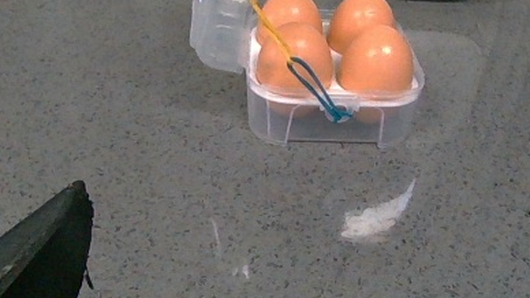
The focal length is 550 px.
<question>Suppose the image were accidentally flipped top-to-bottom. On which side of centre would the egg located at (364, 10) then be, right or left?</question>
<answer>right</answer>
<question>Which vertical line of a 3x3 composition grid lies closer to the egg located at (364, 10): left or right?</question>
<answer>right</answer>
